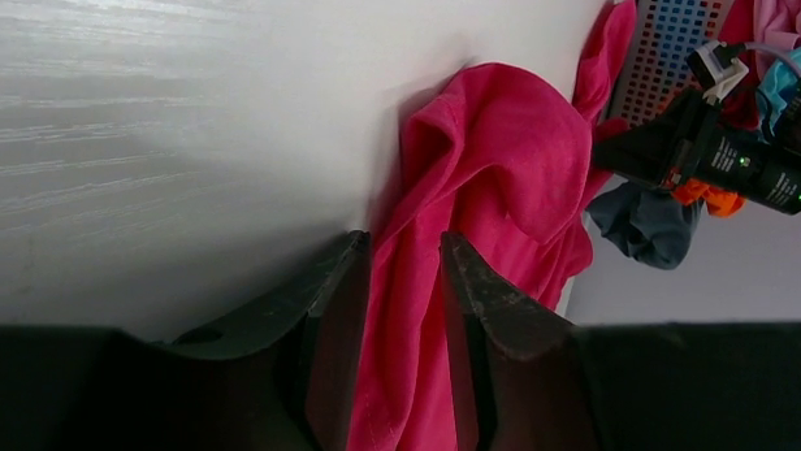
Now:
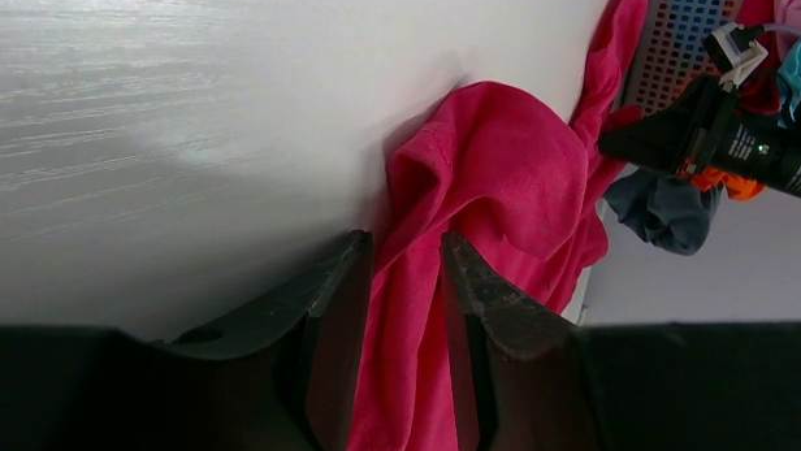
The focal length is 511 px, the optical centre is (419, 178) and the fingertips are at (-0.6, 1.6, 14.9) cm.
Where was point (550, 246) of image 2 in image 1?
[551, 227]
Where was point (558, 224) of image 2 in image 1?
[561, 202]
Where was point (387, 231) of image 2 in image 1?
[396, 199]
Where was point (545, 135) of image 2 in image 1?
[552, 113]
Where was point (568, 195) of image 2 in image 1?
[572, 174]
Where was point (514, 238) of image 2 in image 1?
[518, 214]
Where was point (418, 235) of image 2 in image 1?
[428, 202]
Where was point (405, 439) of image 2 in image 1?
[405, 414]
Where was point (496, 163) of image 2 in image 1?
[505, 135]
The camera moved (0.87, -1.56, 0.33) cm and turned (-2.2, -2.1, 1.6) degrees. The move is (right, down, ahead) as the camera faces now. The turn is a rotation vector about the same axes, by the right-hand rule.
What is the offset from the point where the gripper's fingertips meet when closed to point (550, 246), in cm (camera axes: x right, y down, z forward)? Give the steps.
Match in image 1: (551, 227)
Lens distortion: small
Without the rotation = (551, 227) rotated by (2.2, 2.1, -1.6) degrees = (572, 204)
Disparity in y = 204 - 246 = -42 px
Pixels from centre = 204 - 178 = 26 px
Depth = (focal length * move down - pixels from centre * move ahead) / disparity = (511 * (-1.56) - 26 * 0.33) / (-42) = (-797.16 - 8.58) / (-42) = -805.74 / (-42) = 19.2 cm
Right of the camera = (x - centre x) * depth / focal length = (550 - 419) * 19.2 / 511 = 4.9 cm
Down from the camera = (y - centre y) * depth / focal length = (246 - 178) * 19.2 / 511 = 2.6 cm
From the fingertips = (right, down, depth) - fingertips = (4.9, 2.6, 19.2) - (-0.6, 1.6, 14.9) = (5.5, 1.0, 4.3) cm
Between the fingers? no
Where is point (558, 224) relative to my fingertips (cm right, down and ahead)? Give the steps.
Match in image 1: (561, 202)
Lens distortion: small
Without the rotation = (561, 202) rotated by (2.2, 2.1, -1.6) degrees = (582, 178)
Disparity in y = 178 - 224 = -46 px
Pixels from centre = 178 - 178 = 0 px
Depth = (focal length * move down - pixels from centre * move ahead) / disparity = (511 * (-1.56) - 0 * 0.33) / (-46) = (-797.16 - 0) / (-46) = -797.16 / (-46) = 17.3 cm
Right of the camera = (x - centre x) * depth / focal length = (558 - 419) * 17.3 / 511 = 4.7 cm
Down from the camera = (y - centre y) * depth / focal length = (224 - 178) * 17.3 / 511 = 1.6 cm
From the fingertips = (right, down, depth) - fingertips = (4.7, 1.6, 17.3) - (-0.6, 1.6, 14.9) = (5.3, 0.0, 2.4) cm
Between the fingers? no
